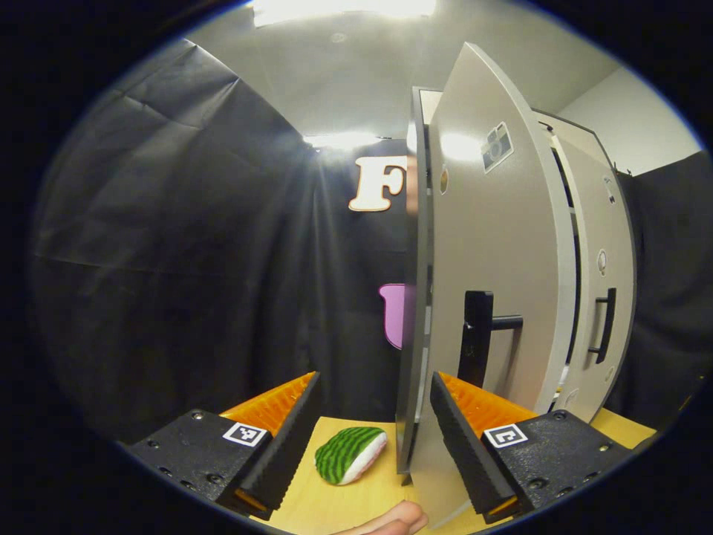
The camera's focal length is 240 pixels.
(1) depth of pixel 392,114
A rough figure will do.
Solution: 31 inches.
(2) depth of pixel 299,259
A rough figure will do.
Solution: 35 inches.
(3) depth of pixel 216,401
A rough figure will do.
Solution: 17 inches.
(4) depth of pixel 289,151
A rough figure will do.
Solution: 30 inches.
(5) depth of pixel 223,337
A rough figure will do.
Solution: 20 inches.
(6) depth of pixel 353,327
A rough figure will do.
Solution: 35 inches.
